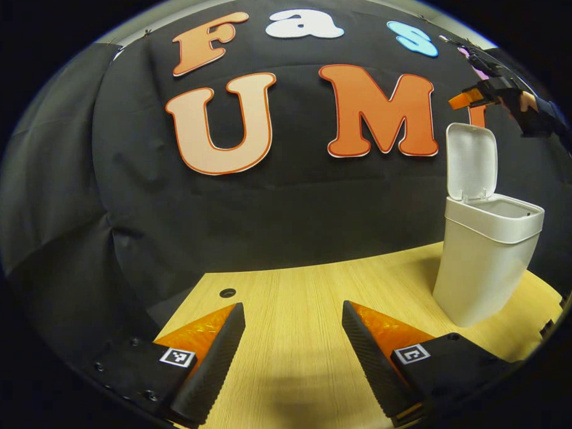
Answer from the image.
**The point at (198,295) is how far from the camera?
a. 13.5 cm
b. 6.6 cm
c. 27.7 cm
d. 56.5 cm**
d.

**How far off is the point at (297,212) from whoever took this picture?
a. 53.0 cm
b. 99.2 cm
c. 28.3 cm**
a.

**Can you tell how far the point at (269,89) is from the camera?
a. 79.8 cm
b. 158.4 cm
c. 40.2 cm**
c.

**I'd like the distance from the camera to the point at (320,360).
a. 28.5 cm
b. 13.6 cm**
a.

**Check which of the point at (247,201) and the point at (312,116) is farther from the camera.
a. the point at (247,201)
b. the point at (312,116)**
a.

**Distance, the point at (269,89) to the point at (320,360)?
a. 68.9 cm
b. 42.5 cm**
a.

